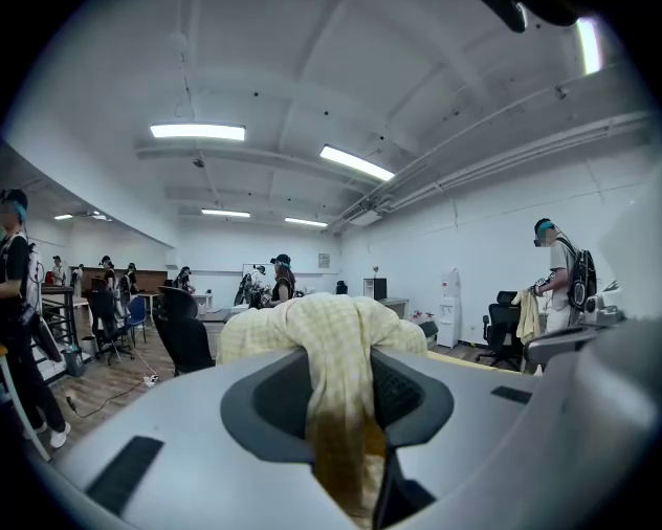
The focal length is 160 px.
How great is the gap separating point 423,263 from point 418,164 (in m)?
2.24

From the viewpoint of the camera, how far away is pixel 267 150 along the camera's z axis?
2.73m

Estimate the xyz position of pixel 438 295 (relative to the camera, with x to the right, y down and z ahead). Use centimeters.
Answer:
(233.8, 67.8, 302.1)

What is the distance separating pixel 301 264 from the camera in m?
5.94

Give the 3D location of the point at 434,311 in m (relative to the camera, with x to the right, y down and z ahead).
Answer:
(2.295, 1.045, 3.077)

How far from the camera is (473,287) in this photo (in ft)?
7.76

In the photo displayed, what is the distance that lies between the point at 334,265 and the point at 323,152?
4.93m

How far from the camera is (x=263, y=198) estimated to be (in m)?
4.41

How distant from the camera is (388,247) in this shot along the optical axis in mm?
4407

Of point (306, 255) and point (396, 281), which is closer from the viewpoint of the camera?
point (396, 281)

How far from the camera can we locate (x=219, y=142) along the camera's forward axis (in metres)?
2.29

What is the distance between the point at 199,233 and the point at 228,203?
57.14 inches

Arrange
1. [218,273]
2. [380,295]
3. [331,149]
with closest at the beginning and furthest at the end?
[331,149]
[380,295]
[218,273]

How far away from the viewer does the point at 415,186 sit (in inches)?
129.43

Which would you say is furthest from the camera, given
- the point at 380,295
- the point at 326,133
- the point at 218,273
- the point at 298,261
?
the point at 298,261

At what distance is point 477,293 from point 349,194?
3.98m

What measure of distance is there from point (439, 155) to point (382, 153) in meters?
1.21

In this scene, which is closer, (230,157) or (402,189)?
(230,157)

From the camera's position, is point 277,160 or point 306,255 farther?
point 306,255

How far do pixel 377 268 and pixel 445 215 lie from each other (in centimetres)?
204.1

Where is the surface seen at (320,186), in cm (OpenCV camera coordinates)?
(-30.3, -211.8, 402.3)

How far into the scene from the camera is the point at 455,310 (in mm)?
2456

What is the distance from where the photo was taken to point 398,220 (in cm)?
407.7
